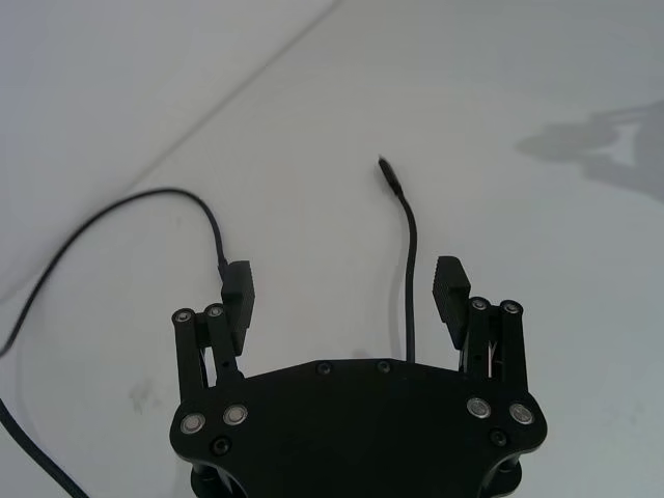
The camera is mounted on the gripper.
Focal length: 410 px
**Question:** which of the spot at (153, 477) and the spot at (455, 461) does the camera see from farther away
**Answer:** I think the spot at (153, 477).

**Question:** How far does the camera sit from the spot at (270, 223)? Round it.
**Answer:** About 33 centimeters.

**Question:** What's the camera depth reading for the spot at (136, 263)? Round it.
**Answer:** The depth is 35 centimeters.

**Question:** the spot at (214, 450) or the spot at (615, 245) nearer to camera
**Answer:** Pretty sure it's the spot at (214, 450).

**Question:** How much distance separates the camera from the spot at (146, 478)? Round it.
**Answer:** That's 25 centimeters.

